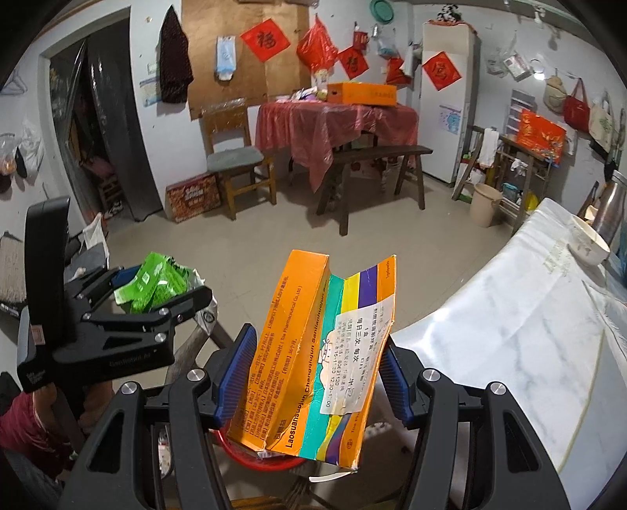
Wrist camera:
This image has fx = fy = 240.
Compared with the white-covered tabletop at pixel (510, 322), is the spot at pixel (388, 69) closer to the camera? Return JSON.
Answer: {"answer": false}
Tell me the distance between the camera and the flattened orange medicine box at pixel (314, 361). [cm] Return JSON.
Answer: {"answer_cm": 10.8}
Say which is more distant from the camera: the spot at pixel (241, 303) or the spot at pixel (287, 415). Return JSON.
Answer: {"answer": "spot at pixel (241, 303)"}
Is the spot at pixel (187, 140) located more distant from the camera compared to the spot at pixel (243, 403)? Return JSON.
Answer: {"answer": true}
